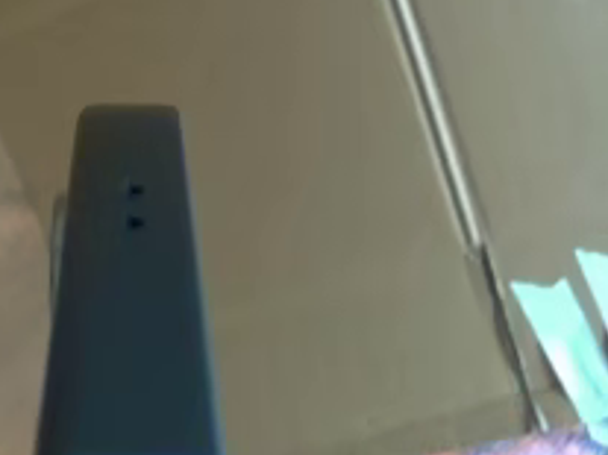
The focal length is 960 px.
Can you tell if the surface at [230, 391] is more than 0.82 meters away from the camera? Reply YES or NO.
YES
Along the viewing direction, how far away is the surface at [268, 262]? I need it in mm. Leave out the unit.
1040
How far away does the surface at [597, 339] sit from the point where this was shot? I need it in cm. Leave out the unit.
103.1
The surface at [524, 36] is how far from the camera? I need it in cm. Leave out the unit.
96.7
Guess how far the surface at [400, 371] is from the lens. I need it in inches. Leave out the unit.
41.7
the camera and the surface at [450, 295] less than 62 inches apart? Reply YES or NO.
YES
